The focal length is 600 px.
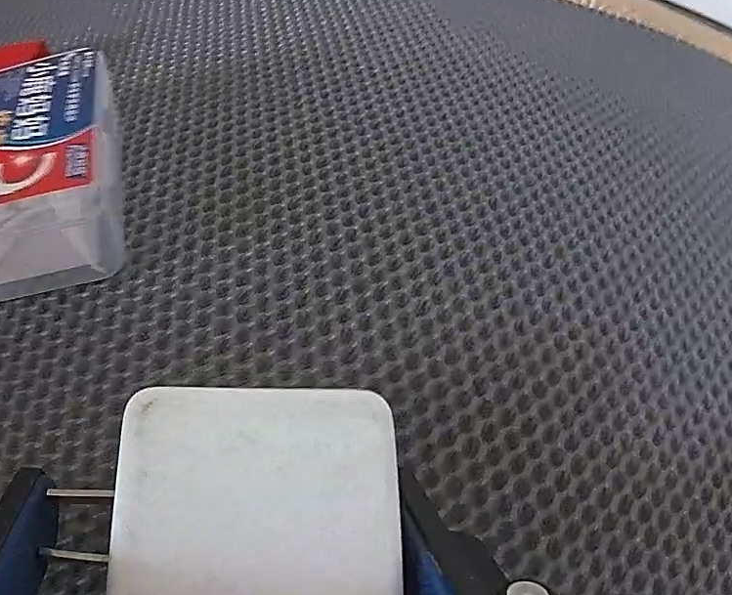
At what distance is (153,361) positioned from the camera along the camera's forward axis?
14.2cm

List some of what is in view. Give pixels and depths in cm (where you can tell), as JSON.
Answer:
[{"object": "white plug charger", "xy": [256, 530], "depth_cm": 8.5}, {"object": "clear plastic box", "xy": [21, 177]}]

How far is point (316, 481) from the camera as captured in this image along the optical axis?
0.093 metres

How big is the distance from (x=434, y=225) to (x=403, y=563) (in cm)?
11.0

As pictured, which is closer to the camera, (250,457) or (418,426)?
(250,457)

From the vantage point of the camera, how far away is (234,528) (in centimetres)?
8.5

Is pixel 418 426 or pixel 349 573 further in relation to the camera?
pixel 418 426

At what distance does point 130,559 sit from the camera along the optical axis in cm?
7.9

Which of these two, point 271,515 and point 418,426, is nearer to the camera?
point 271,515

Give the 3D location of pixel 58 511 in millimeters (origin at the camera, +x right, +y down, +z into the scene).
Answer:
(-57, 42, 100)

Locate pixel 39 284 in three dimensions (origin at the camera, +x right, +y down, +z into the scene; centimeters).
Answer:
(-9.1, -0.4, 15.4)

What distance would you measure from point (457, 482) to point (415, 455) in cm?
1.1

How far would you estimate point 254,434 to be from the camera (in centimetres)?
9.5

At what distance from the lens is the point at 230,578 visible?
8.0 cm

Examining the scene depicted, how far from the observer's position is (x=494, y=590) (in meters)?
0.078

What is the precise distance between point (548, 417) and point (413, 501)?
5.4cm

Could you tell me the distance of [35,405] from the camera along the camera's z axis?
131 mm

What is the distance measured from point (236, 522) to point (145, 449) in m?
0.019
